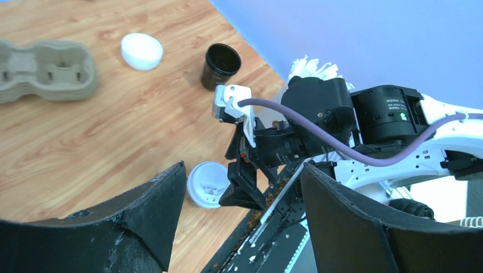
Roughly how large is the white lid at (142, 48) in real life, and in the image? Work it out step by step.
True span ≈ 8.9 cm
Opposite edges: (142, 33), (142, 70)
Span in the image = 70 - 33 = 37 px
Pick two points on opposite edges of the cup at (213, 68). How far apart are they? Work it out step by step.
True span ≈ 11.5 cm
Opposite edges: (201, 81), (233, 49)
Span in the image = sqrt((233 - 201)^2 + (81 - 49)^2) = 45 px
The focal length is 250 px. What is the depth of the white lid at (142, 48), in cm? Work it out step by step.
Depth = focal length * true span / span in the image = 250 * 8.9 / 37 = 60.1 cm
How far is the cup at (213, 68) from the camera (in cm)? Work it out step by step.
Depth = focal length * true span / span in the image = 250 * 11.5 / 45 = 63.9 cm
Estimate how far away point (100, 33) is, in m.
0.595
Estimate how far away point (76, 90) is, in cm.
45.2
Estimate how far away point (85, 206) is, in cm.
44.9
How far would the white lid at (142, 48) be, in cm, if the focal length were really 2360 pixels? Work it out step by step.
Depth = focal length * true span / span in the image = 2360 * 8.9 / 37 = 567.7 cm
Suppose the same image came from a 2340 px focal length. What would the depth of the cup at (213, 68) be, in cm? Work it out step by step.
Depth = focal length * true span / span in the image = 2340 * 11.5 / 45 = 598.0 cm
